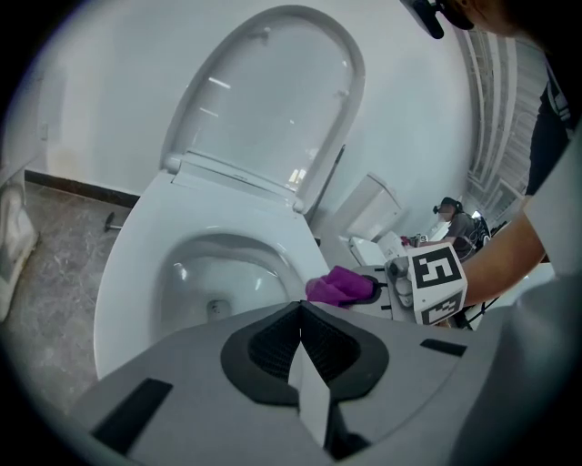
Prompt: the lid located at (272, 109) vs the purple cloth located at (342, 284), which is further away
(A) the lid
(B) the purple cloth
Response: A

Prompt: Which of pixel (283, 321) or pixel (236, 195) is the shorter distance from the camera?
(A) pixel (283, 321)
(B) pixel (236, 195)
Response: A

Prompt: Need the closer of pixel (349, 305) and pixel (285, 269) to the camera.
(A) pixel (349, 305)
(B) pixel (285, 269)
Response: A

Prompt: How much further from the camera does pixel (226, 286) appear to be than pixel (184, 177)?
(A) 0.13 m
(B) 0.27 m
(C) 0.09 m
(D) 0.18 m
Response: A

Prompt: What distance separates pixel (333, 251) from the camera?
(A) 0.23 m
(B) 1.26 m
(C) 0.40 m
(D) 0.71 m
Response: D

Prompt: Now find how far the lid located at (272, 109) is from the purple cloth located at (342, 284).
(A) 0.84 m
(B) 0.58 m
(C) 0.40 m
Response: C

Prompt: Using depth, how far is pixel (285, 269) from pixel (283, 321)?
(A) 0.25 m
(B) 0.13 m
(C) 0.07 m
(D) 0.47 m
Response: A

